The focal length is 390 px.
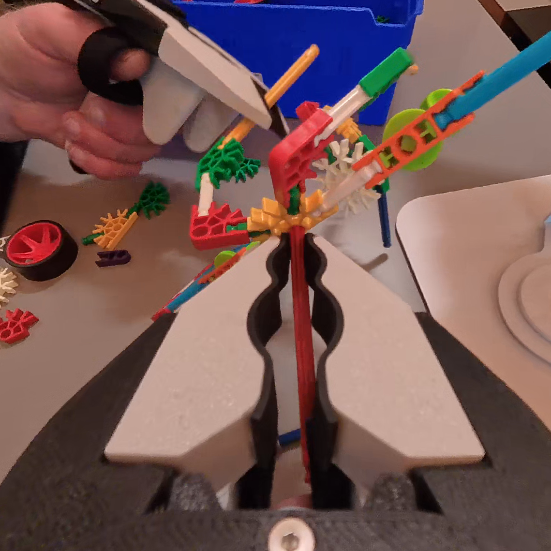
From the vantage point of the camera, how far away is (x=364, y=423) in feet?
0.22

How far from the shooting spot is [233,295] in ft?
0.33

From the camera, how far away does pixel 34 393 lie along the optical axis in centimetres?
25.2

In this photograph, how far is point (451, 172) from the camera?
318 millimetres

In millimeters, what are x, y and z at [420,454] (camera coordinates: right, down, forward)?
(24, 29, 63)

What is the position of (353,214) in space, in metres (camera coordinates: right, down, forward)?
(0.063, -0.048, 0.305)

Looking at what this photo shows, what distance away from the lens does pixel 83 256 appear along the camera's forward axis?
12.02 inches

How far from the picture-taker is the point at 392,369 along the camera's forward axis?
0.08 m

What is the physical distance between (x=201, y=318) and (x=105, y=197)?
0.929 ft

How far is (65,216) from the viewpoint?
328 millimetres

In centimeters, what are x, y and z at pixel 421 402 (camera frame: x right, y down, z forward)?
(2.7, 2.4, 7.1)

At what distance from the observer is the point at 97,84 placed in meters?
0.22

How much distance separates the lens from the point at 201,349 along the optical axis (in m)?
0.08
